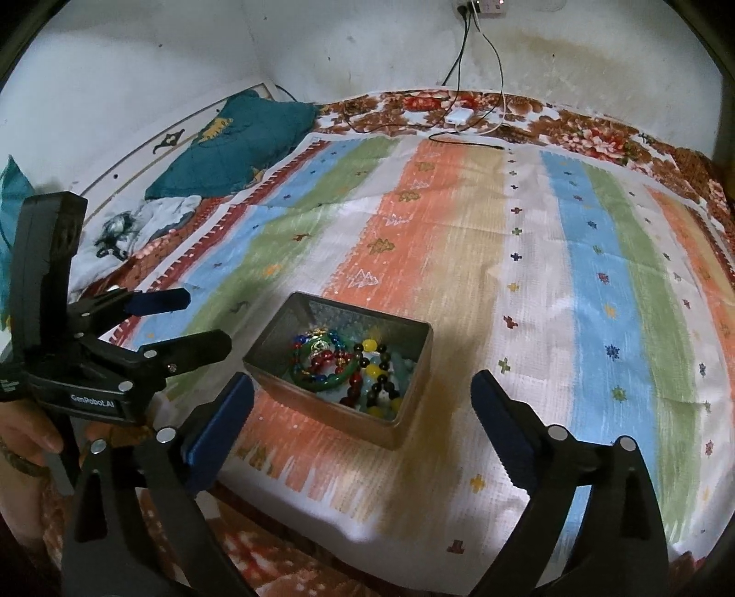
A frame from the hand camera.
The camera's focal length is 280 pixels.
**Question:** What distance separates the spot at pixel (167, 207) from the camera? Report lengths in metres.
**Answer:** 0.620 m

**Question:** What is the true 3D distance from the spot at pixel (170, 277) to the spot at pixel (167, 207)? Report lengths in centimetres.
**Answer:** 33.6 cm

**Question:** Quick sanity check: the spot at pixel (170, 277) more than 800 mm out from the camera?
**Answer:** no

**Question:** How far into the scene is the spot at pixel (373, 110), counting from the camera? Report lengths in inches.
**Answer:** 34.0 in

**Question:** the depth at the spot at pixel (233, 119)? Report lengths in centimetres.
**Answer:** 79.1 cm

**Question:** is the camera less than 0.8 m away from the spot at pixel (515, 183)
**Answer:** yes

